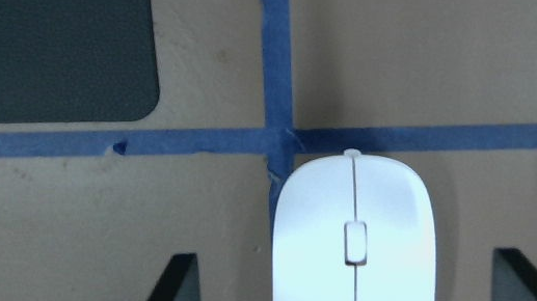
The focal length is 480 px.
Euclidean distance to the mouse seen at (353, 233) from fingertips ... 1.0 centimetres
